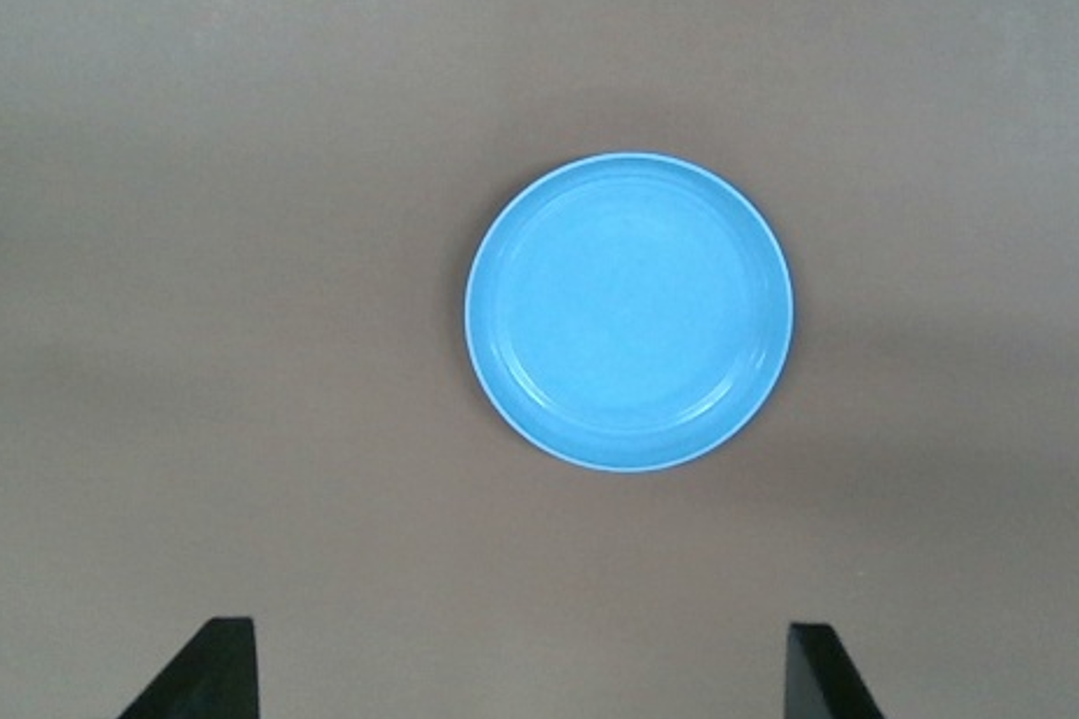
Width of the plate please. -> 19.8cm.
